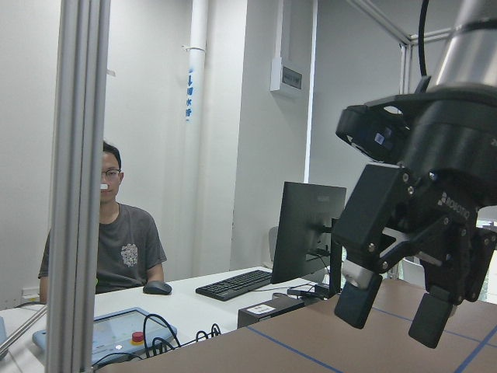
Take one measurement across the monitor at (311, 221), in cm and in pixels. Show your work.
Physical size ≈ 30.2 cm
Opposite edges: (306, 274), (316, 185)
Apparent size = √((316 − 306)² + (274 − 185)²) = 90 px
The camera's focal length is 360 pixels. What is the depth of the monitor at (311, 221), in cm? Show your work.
Distance = focal length × physical size / apparent size = 360 × 30.2 / 90 = 120.8 cm
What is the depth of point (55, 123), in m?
0.539
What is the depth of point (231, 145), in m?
2.564
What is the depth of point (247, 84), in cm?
250.0
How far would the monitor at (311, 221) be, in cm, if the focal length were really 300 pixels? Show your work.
Distance = focal length × physical size / apparent size = 300 × 30.2 / 90 = 100.7 cm
